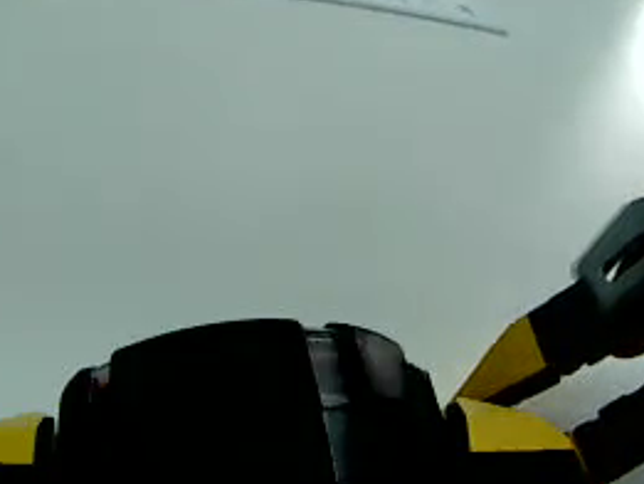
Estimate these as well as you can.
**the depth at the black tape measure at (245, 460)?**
Around 76 mm.

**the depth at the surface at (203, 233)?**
Around 208 mm.

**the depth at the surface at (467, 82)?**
Around 362 mm.

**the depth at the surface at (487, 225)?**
Around 262 mm.

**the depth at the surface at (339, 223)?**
Around 234 mm.

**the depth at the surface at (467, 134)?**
Around 314 mm.

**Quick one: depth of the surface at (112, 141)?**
That's 224 mm.

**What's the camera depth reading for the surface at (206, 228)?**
Roughly 210 mm.

